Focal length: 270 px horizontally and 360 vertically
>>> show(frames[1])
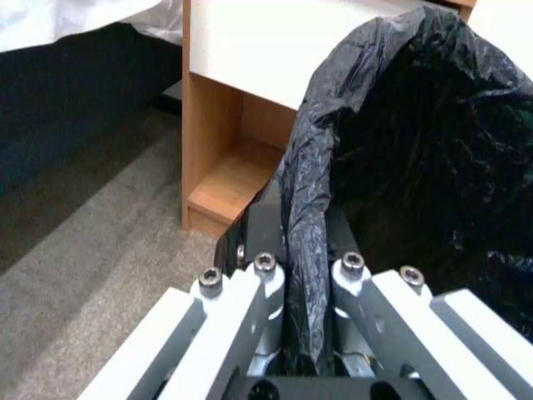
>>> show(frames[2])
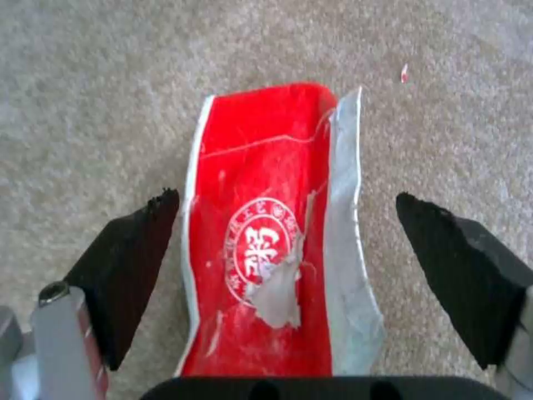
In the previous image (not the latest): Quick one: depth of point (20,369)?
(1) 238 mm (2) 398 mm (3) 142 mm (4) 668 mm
2

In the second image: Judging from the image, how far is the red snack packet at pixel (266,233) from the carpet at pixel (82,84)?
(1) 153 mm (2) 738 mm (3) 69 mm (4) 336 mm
1

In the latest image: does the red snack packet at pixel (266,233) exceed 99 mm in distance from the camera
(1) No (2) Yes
2

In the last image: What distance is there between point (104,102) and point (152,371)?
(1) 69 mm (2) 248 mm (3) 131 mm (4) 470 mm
3

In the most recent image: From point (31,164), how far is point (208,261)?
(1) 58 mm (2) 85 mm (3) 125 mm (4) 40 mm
3

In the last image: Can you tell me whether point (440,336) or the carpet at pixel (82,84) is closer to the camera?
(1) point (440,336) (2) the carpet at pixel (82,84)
1

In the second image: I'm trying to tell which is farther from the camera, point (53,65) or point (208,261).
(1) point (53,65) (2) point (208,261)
1

